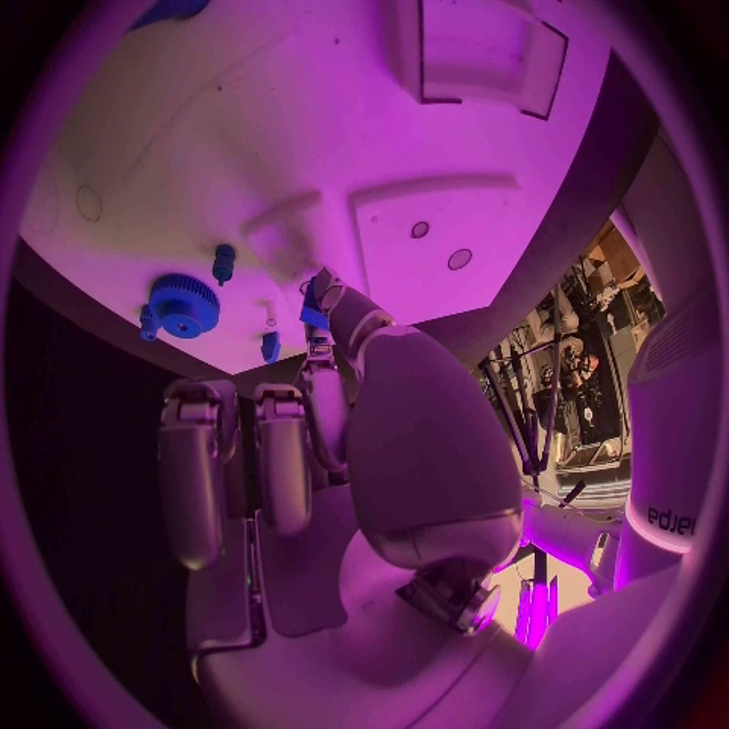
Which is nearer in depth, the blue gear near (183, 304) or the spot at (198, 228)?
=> The spot at (198, 228)
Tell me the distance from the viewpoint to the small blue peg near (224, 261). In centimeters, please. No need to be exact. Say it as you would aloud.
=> Eleven centimetres
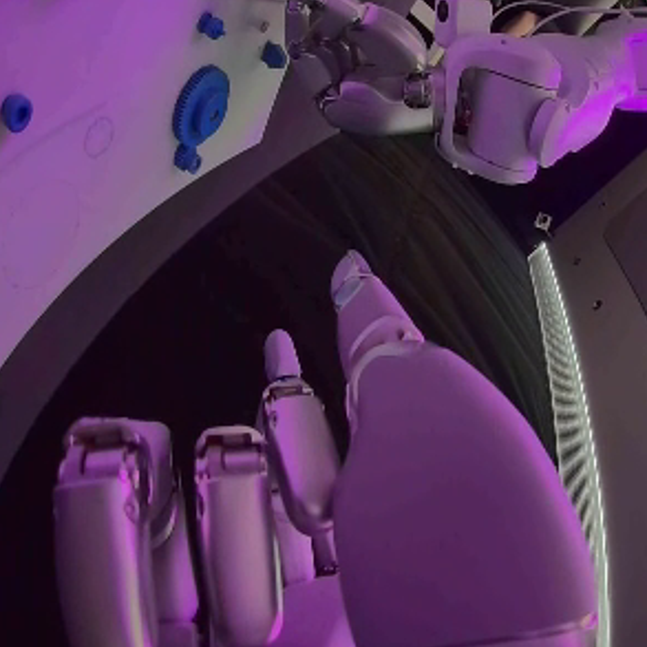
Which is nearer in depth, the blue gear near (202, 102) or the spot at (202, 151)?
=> The blue gear near (202, 102)
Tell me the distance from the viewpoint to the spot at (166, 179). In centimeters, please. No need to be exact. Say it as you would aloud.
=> Twenty-six centimetres
